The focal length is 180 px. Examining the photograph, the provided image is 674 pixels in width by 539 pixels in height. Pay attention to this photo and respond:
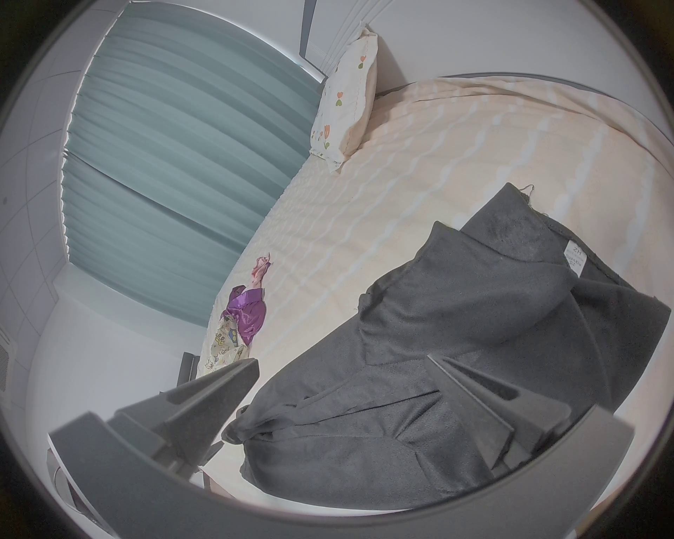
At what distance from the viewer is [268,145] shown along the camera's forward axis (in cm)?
119.4

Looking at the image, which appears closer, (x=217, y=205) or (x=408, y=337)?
(x=408, y=337)

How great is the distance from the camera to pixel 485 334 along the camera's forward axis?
0.11 meters

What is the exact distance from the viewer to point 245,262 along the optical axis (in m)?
1.05

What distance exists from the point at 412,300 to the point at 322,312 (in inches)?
6.21

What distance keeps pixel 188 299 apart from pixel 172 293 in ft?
0.73

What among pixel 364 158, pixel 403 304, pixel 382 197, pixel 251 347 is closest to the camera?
pixel 403 304

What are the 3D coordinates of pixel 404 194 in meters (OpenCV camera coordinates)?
(0.106, -0.117, 0.262)

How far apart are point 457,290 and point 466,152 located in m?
0.21

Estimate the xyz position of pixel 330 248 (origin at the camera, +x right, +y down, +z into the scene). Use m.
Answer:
(-0.012, -0.041, 0.357)

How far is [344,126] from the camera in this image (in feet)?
1.42

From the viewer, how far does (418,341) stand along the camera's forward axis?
157 mm

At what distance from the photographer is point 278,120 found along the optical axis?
1096 mm

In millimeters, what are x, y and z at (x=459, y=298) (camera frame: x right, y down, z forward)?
(113, 26, 147)

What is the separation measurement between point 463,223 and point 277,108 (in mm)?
1538

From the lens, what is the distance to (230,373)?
0.07 metres

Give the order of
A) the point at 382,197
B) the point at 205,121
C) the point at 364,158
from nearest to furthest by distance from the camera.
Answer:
1. the point at 382,197
2. the point at 364,158
3. the point at 205,121

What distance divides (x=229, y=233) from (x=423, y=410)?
185.9 cm

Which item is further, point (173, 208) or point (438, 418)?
point (173, 208)

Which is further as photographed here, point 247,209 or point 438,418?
point 247,209

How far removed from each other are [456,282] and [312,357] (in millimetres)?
216

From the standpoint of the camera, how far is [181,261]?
1.55 m

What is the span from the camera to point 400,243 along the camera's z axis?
9.17 inches
